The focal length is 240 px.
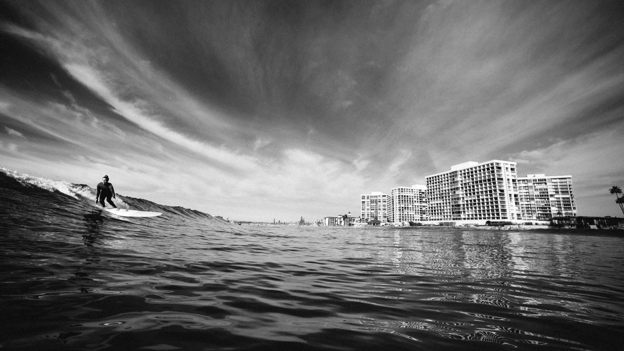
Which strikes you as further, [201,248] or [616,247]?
[616,247]

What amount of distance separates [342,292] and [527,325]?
2.90 meters

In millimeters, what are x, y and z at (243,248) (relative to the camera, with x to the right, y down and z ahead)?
(-3139, 3356, 10984)

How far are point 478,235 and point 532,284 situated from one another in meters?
48.6

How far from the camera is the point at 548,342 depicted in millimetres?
2957

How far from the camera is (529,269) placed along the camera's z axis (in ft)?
28.1

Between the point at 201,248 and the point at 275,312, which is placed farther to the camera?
the point at 201,248

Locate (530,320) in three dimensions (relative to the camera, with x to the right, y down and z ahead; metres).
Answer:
(3.42, 2.27, 3.72)

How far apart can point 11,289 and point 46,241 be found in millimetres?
4709

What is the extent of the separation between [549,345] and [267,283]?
4537 mm

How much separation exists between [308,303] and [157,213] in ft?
82.3

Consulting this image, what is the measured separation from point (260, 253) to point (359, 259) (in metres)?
4.07

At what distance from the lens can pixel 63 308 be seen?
293 centimetres

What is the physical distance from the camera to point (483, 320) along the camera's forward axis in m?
3.61

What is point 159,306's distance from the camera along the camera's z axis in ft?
11.1

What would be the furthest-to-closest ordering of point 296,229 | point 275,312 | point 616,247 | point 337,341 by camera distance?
point 296,229
point 616,247
point 275,312
point 337,341

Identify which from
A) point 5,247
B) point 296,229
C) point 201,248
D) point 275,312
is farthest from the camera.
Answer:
point 296,229

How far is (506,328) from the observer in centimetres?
336

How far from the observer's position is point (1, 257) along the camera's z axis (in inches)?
191

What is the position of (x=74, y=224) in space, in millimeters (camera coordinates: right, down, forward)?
(-10270, 2123, 10297)

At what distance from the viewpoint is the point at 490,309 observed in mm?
4109

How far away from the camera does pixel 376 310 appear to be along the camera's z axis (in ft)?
12.8

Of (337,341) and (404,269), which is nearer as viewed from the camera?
(337,341)
